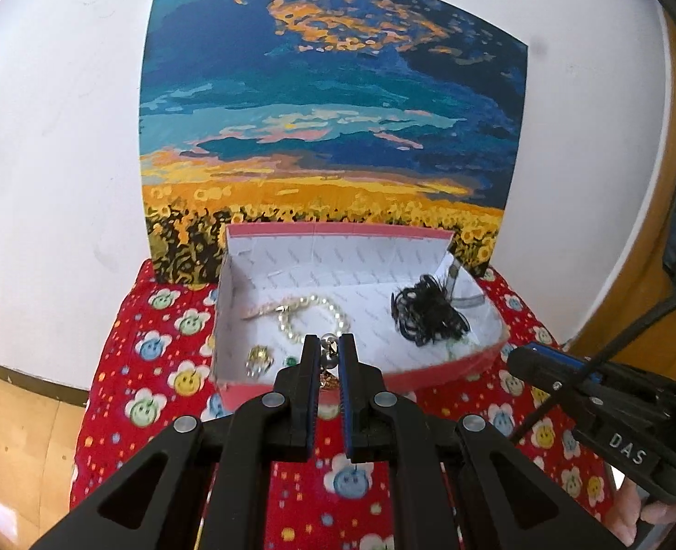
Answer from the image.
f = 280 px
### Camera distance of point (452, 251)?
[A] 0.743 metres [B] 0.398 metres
B

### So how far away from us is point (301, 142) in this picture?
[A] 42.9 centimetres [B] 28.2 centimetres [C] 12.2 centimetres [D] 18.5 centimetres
B

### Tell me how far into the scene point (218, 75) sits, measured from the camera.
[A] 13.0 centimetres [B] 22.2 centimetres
B

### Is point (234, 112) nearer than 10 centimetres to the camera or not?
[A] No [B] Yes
A

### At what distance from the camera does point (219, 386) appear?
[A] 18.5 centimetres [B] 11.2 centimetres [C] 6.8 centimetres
A

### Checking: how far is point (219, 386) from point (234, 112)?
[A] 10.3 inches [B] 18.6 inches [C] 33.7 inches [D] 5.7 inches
A

